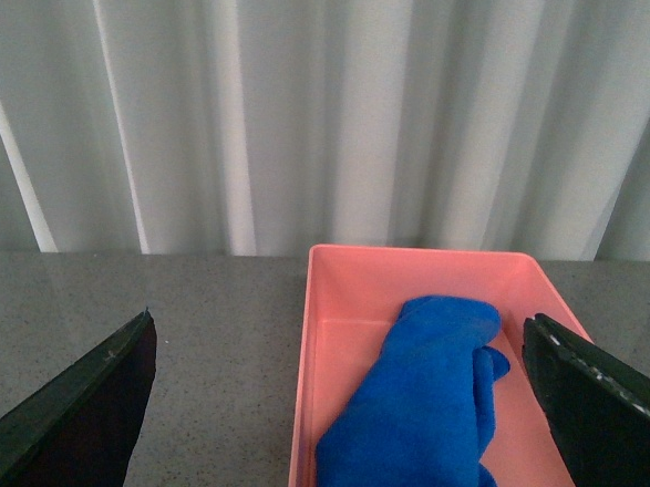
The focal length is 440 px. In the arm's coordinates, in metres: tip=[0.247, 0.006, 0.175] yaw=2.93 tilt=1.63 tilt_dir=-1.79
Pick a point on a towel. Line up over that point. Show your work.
Towel: pixel (429, 399)
Spot straight below the gripper: below the image
Offset right in the image ≈ 0.103 m
Offset up in the image ≈ 0.193 m
Image right, in the arm's axes = (cos(yaw), sin(yaw)) = (cos(2.93), sin(2.93)) = (-0.978, 0.210)
Image up, in the arm's axes = (-sin(yaw), cos(yaw)) = (-0.210, -0.978)
Move = offset right × image right + offset up × image up = 0.103 × (-0.978, 0.210) + 0.193 × (-0.210, -0.978) = (-0.141, -0.167) m
New position = tip + move = (0.247, 0.006) + (-0.141, -0.167) = (0.106, -0.161) m
Distance to move = √((-0.141)² + (-0.167)²) = 0.219 m
Lined up before the move (within 0.02 m)? 0.219 ≥ 0.02, so no
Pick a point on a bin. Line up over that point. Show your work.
Bin: pixel (323, 277)
Spot straight below the gripper: below the image
Offset right in the image ≈ 0.020 m
Offset up in the image ≈ 0.358 m
Image right, in the arm's axes = (cos(yaw), sin(yaw)) = (cos(2.93), sin(2.93)) = (-0.978, 0.210)
Image up, in the arm's axes = (-sin(yaw), cos(yaw)) = (-0.210, -0.978)
Move = offset right × image right + offset up × image up = 0.020 × (-0.978, 0.210) + 0.358 × (-0.210, -0.978) = (-0.095, -0.346) m
New position = tip + move = (0.247, 0.006) + (-0.095, -0.346) = (0.152, -0.340) m
Distance to move = √((-0.095)² + (-0.346)²) = 0.359 m
Lined up before the move (within 0.02 m)? 0.359 ≥ 0.02, so no
